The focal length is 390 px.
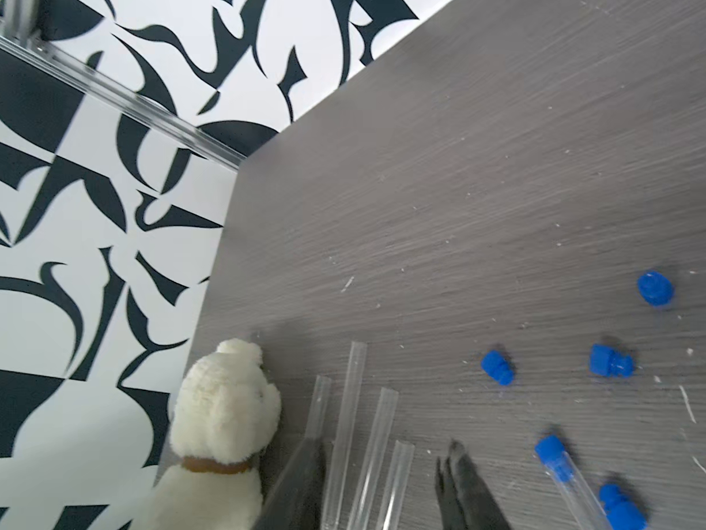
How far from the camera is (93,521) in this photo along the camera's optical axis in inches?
26.52

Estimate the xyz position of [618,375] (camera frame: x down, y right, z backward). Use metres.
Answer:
(0.061, 0.158, -0.218)

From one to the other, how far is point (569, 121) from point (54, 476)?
2.685ft

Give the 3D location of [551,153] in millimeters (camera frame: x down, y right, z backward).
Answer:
(-86, 163, -297)

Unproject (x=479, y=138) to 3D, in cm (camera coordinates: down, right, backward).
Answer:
(-11.8, 12.6, -36.7)

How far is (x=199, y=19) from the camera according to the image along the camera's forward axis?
0.610 m

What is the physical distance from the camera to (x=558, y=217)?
27.7 centimetres

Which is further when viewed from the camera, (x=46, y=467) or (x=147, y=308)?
(x=147, y=308)

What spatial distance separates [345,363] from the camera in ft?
1.373

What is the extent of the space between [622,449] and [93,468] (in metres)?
0.758

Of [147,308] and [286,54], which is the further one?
[147,308]

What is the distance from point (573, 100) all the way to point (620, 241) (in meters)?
0.127

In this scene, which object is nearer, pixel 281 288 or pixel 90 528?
pixel 281 288

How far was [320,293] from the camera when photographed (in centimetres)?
49.9

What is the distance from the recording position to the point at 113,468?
0.700m

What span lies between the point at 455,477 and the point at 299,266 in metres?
0.490

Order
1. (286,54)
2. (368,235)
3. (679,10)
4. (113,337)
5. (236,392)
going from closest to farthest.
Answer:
(679,10) < (236,392) < (368,235) < (286,54) < (113,337)

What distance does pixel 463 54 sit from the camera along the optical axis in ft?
1.404

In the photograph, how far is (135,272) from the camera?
0.768 m

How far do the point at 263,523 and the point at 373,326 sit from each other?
1.089ft

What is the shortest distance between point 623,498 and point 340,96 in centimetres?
61.5

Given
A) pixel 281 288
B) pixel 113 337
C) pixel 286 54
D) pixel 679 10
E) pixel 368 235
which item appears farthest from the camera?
pixel 113 337

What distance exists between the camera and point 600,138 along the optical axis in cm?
26.8
